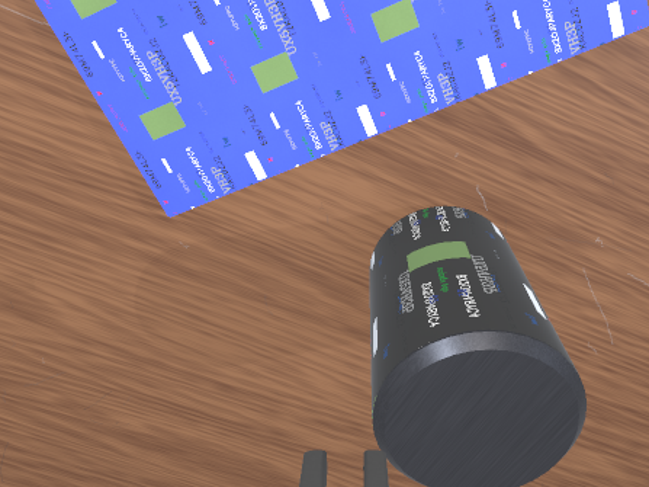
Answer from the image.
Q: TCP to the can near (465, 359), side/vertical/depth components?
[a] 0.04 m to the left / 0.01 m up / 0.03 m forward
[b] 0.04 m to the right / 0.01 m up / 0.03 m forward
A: [b]
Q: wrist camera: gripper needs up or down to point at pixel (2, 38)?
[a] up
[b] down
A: [a]
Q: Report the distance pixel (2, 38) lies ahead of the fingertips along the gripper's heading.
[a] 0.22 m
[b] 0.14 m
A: [b]
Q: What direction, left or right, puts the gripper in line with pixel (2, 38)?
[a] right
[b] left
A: [b]
